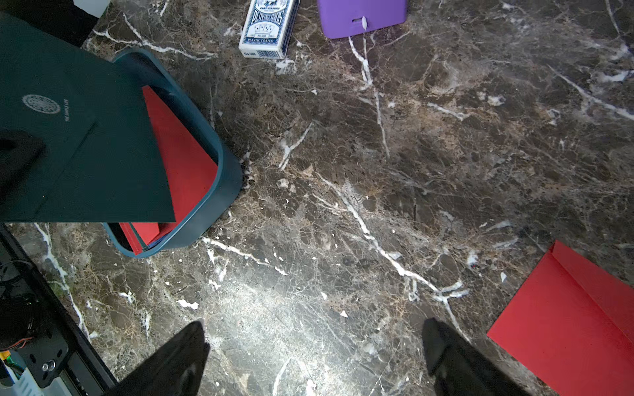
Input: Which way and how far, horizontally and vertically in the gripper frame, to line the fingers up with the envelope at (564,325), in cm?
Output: Move the gripper 23.1 cm right and 9.7 cm down.
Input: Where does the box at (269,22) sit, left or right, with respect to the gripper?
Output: It's left for the box at (269,22).
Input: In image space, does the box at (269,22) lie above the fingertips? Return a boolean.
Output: True.
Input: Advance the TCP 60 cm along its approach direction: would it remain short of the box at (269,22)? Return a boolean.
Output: False
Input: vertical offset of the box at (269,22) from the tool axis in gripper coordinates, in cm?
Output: For the arm to point straight at the box at (269,22), its up/down shift in the gripper frame is 16.0 cm up.
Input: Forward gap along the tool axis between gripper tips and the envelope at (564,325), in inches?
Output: Something like 3.0 in.
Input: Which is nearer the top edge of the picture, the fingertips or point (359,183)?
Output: Point (359,183) is closer to the top edge than the fingertips.
